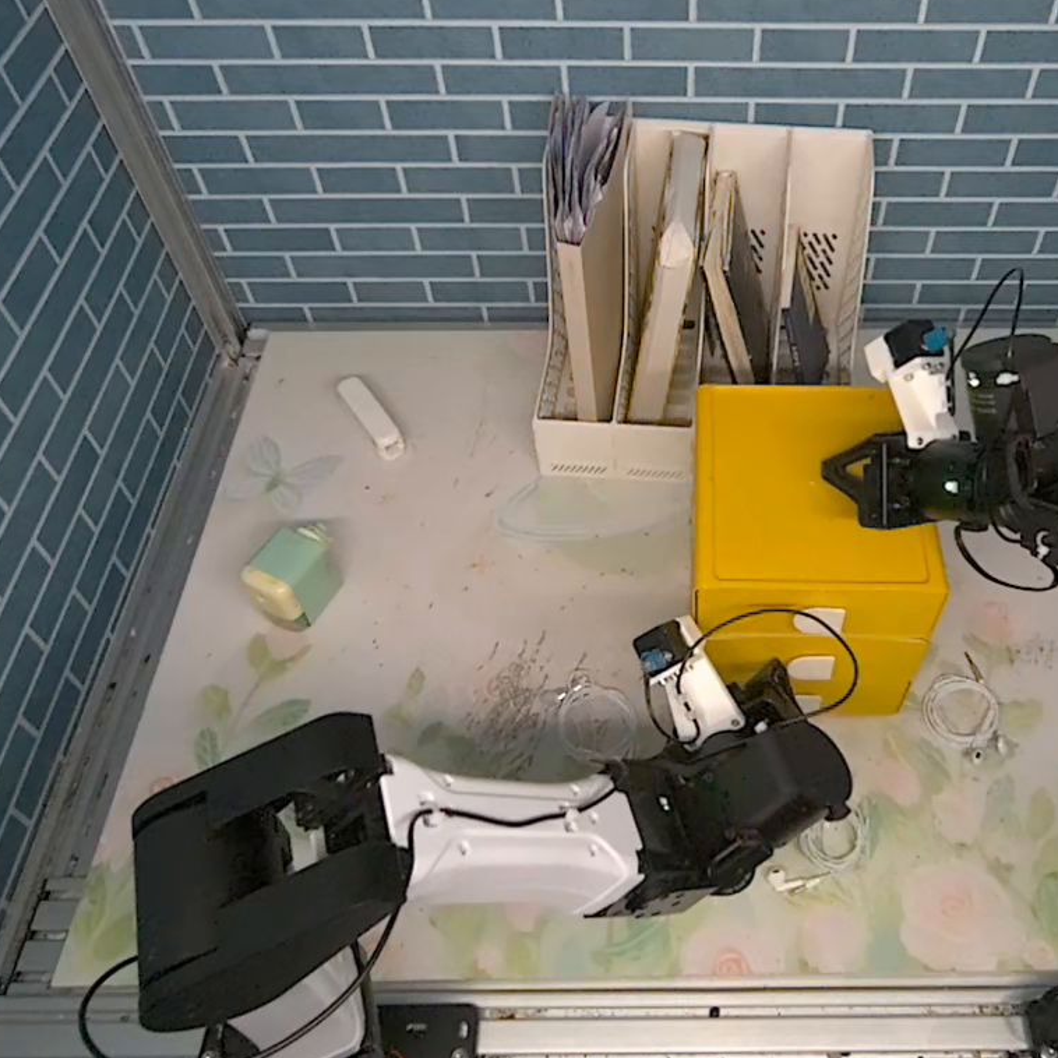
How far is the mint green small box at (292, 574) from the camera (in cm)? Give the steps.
Physical size ≈ 9.7 cm
Opposite edges: (285, 522), (300, 625)
Size in the image = √((300 − 285)² + (625 − 522)²) = 104 px
Focal length ≈ 1030 px
Depth = focal length × physical size ÷ size in the image = 1030 × 9.7 ÷ 104 = 96.1 cm
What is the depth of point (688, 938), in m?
0.808
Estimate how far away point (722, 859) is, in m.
0.633
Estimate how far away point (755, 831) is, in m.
0.636
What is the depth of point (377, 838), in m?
0.467
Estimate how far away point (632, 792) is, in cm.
61.7
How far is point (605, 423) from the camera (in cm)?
103.9
